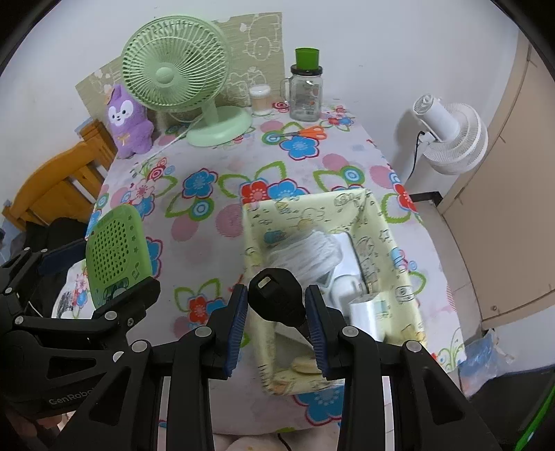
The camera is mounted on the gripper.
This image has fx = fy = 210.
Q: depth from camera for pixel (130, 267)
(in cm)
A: about 12.3 cm
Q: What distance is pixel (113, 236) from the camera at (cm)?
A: about 13.2 cm
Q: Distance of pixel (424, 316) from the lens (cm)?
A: about 24.5 cm
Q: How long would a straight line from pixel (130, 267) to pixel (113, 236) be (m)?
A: about 0.035 m
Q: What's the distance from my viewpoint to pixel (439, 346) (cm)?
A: about 21.9 cm
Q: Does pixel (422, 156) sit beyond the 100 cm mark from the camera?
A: nope
